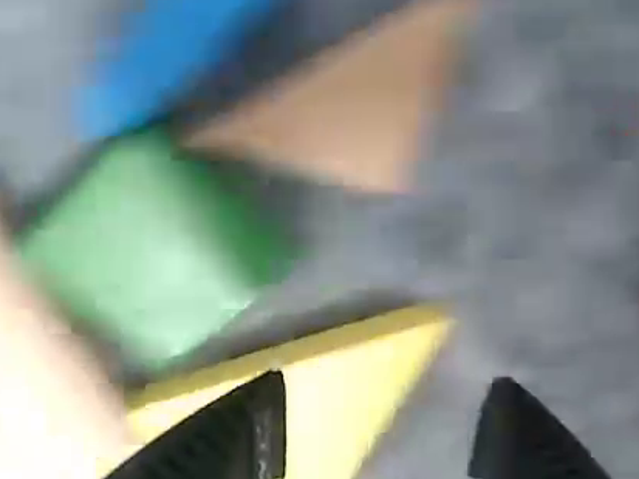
**Is the yellow triangle at pixel (x=327, y=408) more in the foreground than the tan triangle at pixel (x=358, y=99)? (yes/no)**
no

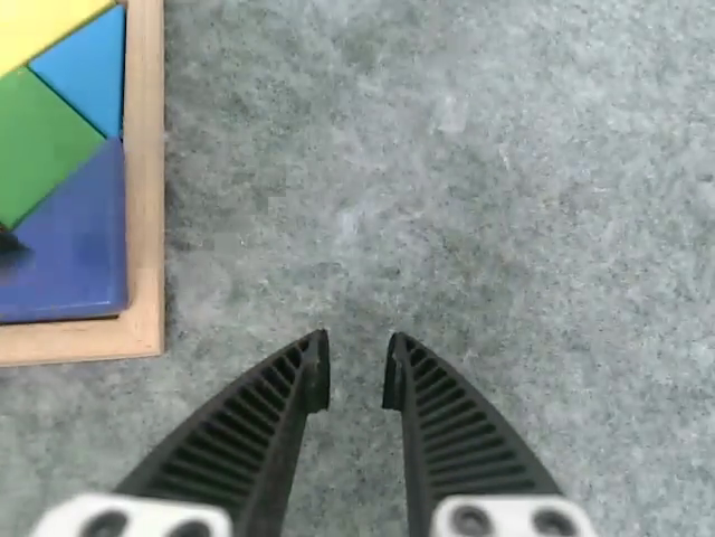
**Is pixel (x=647, y=261) more in the foreground than pixel (x=182, y=148)? (yes/no)**
no

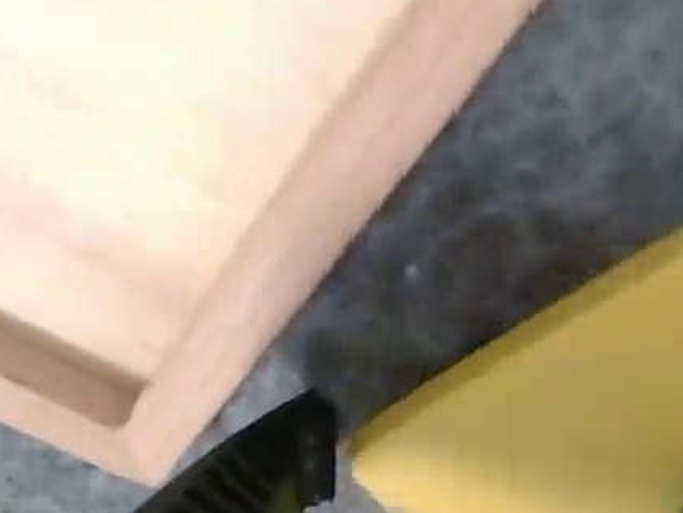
**Is pixel (x=327, y=346) more in the foreground than pixel (x=519, y=7)? (yes/no)**
no

